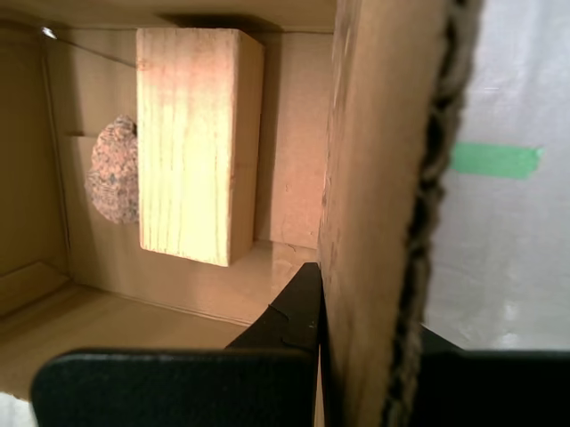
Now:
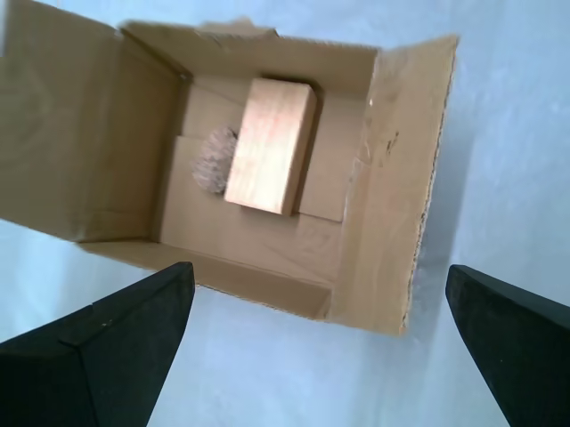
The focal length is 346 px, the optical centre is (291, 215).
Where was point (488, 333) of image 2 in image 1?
on the gripper
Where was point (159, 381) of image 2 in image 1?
on the gripper
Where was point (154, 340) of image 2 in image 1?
on the gripper
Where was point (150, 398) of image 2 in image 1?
on the gripper
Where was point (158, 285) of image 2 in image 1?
on the gripper
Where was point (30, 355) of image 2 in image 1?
on the gripper
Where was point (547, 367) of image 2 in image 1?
on the gripper
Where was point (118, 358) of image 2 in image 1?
on the gripper
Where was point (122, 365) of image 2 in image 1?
on the gripper
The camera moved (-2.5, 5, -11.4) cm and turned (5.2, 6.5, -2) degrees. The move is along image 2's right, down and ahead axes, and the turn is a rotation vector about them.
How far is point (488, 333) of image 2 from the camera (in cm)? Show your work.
Match in image 1: it moves with the camera, so can't triangulate
Depth: about 8.6 cm
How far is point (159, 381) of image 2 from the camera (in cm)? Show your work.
Match in image 1: it moves with the camera, so can't triangulate
Depth: about 8.5 cm
